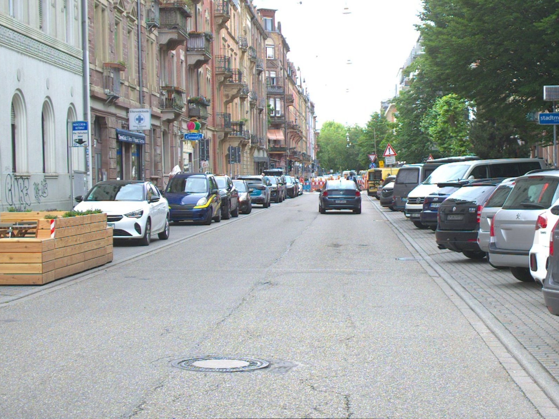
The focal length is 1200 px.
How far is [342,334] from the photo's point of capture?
11705mm

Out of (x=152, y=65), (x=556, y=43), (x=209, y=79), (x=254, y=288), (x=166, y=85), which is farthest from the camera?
(x=209, y=79)

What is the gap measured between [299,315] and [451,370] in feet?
11.8

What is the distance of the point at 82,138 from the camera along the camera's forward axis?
114ft

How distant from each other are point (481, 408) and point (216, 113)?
56.5 metres

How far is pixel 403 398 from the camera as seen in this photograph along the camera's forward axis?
8471mm

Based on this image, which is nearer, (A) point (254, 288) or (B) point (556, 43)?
(A) point (254, 288)

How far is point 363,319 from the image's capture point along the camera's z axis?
12932 millimetres

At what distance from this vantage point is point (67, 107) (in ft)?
112

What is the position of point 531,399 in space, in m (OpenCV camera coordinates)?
(1.79, 1.34, 8.51)

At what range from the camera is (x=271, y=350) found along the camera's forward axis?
34.7 feet

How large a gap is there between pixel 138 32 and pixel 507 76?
14.6m

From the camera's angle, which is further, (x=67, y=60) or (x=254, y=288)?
(x=67, y=60)

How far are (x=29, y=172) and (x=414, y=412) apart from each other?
2412 centimetres

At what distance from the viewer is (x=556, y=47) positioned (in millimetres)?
34871

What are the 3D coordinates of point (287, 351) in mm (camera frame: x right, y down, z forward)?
(68, 1251, 10595)

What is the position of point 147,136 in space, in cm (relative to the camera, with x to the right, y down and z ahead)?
(-510, -280, 4620)

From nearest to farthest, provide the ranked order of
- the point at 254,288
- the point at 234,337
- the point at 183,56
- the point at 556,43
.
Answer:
the point at 234,337 < the point at 254,288 < the point at 556,43 < the point at 183,56

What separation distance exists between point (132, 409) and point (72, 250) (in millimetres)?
10068

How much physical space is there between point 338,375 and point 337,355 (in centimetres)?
100

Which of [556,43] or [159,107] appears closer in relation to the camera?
[556,43]

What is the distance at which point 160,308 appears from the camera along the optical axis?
13.8 meters

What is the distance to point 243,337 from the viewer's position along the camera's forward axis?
11.3 m
